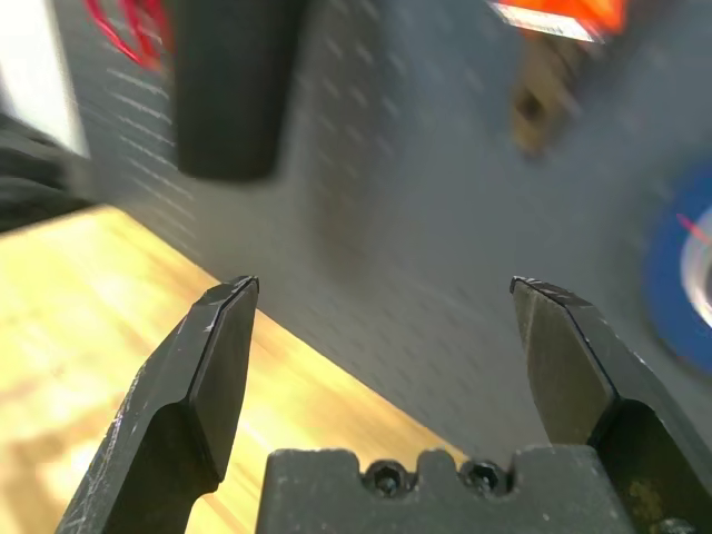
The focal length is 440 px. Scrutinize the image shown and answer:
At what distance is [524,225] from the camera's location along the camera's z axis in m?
0.237

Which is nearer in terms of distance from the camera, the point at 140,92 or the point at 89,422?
the point at 89,422

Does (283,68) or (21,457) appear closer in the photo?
(283,68)

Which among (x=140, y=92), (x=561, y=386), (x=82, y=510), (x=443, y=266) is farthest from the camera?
(x=140, y=92)

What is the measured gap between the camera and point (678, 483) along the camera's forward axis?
0.221 feet

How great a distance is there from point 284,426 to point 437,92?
258mm

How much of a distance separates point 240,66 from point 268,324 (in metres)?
0.275

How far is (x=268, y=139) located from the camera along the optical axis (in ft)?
0.779

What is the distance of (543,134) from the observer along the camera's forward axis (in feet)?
0.701

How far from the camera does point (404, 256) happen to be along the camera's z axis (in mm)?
298

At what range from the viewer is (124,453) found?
6.8cm

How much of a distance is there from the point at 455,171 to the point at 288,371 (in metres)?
0.230

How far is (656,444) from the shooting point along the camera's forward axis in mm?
72

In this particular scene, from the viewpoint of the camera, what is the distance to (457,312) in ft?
0.941

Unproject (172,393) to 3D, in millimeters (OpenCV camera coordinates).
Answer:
(-32, 23, 79)

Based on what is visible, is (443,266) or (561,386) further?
(443,266)

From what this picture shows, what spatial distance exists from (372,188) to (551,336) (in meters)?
0.205

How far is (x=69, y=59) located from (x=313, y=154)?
1.244ft

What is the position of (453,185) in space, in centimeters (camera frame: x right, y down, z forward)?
(5.9, -4.5, 25.5)

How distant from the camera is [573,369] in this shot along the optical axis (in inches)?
3.63

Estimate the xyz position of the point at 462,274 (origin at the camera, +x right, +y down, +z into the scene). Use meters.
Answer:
(0.069, 0.007, 0.274)

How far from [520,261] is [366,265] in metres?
0.114

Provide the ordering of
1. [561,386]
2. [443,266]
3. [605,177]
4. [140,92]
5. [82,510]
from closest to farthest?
[82,510] → [561,386] → [605,177] → [443,266] → [140,92]
